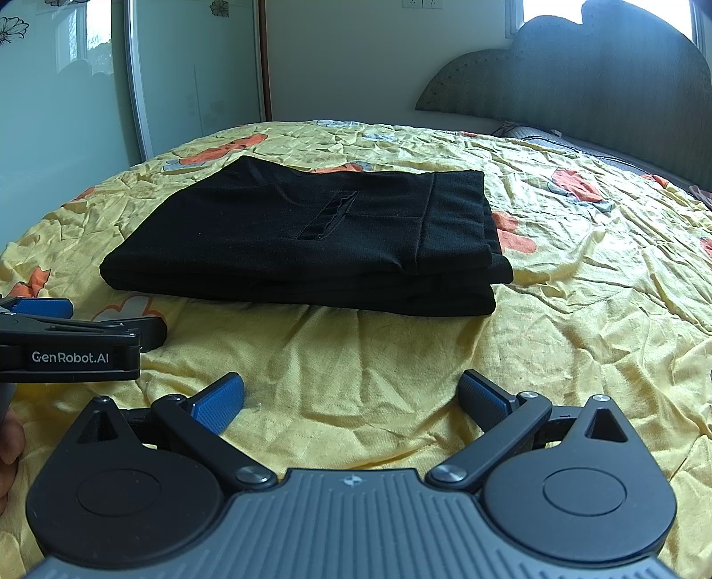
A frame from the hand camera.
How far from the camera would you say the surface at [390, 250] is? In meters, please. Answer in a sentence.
The range from the camera to the surface at [390, 250] is 0.176m.
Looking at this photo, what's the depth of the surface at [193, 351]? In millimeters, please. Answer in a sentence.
The distance from the camera to the surface at [193, 351] is 155mm.
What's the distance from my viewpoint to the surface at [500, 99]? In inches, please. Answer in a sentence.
Looking through the camera, the surface at [500, 99] is about 41.9in away.
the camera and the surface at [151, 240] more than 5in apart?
yes
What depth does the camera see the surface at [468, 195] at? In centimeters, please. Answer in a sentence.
The range from the camera to the surface at [468, 195] is 22.1cm.
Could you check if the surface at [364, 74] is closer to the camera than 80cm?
no
